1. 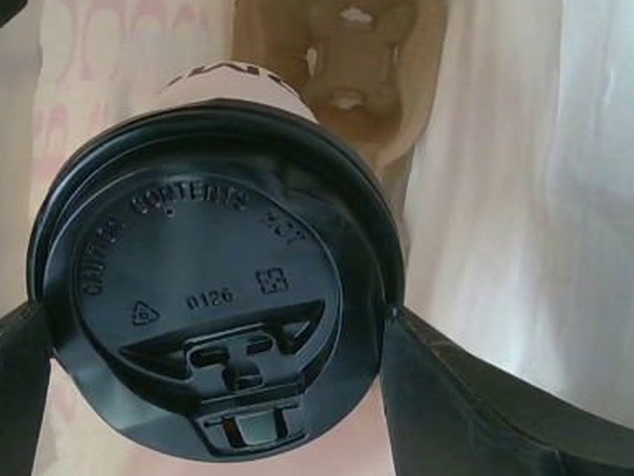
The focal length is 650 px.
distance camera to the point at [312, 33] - 34 centimetres.
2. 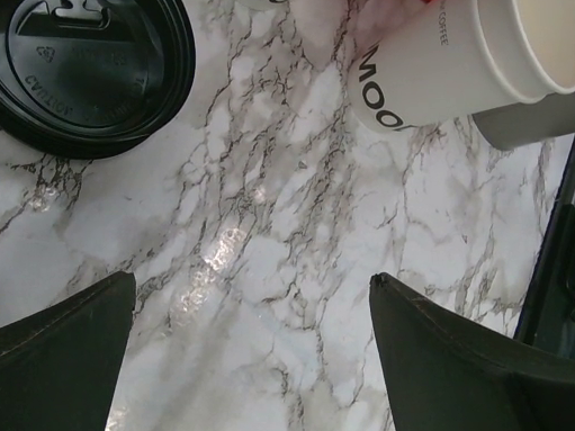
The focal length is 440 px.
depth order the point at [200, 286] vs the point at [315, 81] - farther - The point at [315, 81].
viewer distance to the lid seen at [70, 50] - 18 centimetres.
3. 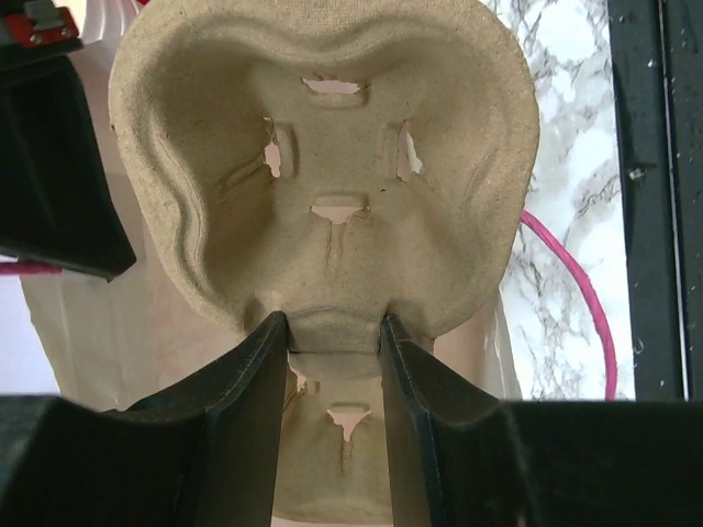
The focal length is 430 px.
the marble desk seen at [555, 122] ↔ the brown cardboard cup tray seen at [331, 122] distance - 29 centimetres.
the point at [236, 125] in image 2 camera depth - 27 centimetres.
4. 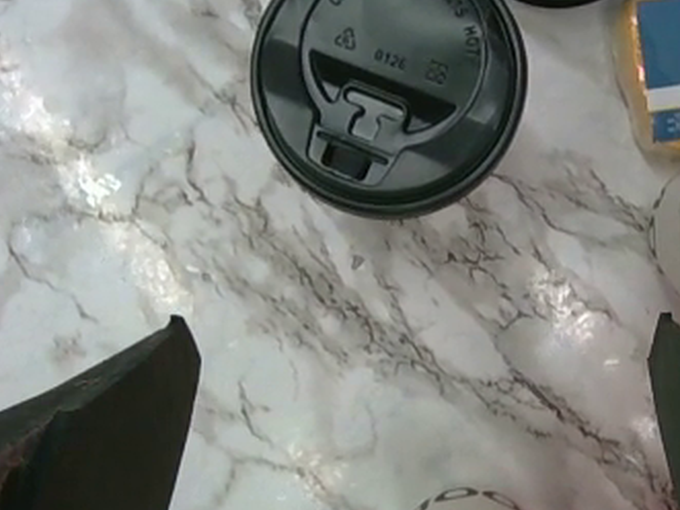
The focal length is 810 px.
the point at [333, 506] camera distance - 38 centimetres.
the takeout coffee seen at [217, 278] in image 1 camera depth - 14 centimetres.
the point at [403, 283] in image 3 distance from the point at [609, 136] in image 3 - 29 centimetres.
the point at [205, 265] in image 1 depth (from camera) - 14 centimetres.
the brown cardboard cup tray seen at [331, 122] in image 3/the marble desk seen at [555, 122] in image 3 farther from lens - The marble desk.
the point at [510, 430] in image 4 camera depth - 37 centimetres.
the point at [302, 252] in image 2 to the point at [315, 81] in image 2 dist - 12 centimetres.
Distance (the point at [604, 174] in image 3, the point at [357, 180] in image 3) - 29 centimetres.
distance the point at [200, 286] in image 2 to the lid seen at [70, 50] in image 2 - 13 centimetres.
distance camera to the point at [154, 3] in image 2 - 20 centimetres.
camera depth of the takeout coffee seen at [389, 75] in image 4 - 25 centimetres.
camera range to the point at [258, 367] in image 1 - 15 centimetres.
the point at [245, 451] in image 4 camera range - 39 centimetres.
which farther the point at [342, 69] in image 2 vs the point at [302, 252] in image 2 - The point at [342, 69] in image 2.
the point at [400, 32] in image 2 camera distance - 29 centimetres.
